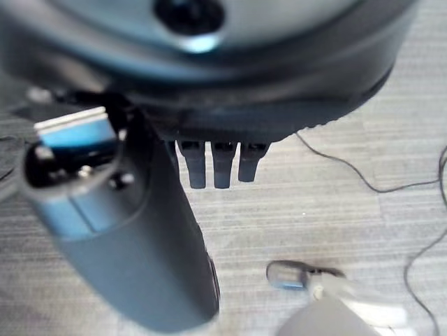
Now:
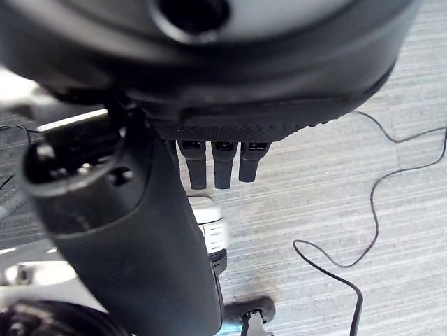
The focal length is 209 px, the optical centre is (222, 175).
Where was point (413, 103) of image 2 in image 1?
[397, 155]
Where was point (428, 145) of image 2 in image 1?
[414, 199]
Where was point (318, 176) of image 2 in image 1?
[295, 217]
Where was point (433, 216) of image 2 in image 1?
[422, 278]
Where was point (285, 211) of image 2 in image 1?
[258, 248]
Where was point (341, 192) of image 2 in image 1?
[319, 236]
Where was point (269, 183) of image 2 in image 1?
[244, 218]
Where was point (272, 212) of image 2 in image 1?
[244, 248]
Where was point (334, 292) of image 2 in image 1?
out of view
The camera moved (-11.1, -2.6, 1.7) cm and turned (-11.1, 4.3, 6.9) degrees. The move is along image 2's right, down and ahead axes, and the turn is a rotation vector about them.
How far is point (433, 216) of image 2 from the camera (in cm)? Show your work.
In image 1: (422, 278)
Lens distortion: small
Corrected for the turn = (422, 278) rotated by (11.1, -4.3, -6.9) degrees = (391, 207)
Parallax in x = 391 - 433 = -42 px
Pixels from centre = 391 - 222 = 169 px
Depth = (focal length × move right - pixels from centre × move ahead) / parallax = (209 × (-11.1) - 169 × 1.7) / (-42) = (-2319.9 - 287.3) / (-42) = -2607.2 / (-42) = 62.1 cm
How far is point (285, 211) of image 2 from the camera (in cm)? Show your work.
In image 1: (258, 248)
Lens distortion: small
Corrected for the turn = (258, 248) rotated by (11.1, -4.3, -6.9) degrees = (246, 201)
Parallax in x = 246 - 285 = -39 px
Pixels from centre = 246 - 222 = 24 px
Depth = (focal length × move right - pixels from centre × move ahead) / parallax = (209 × (-11.1) - 24 × 1.7) / (-39) = (-2319.9 - 40.8) / (-39) = -2360.7 / (-39) = 60.5 cm
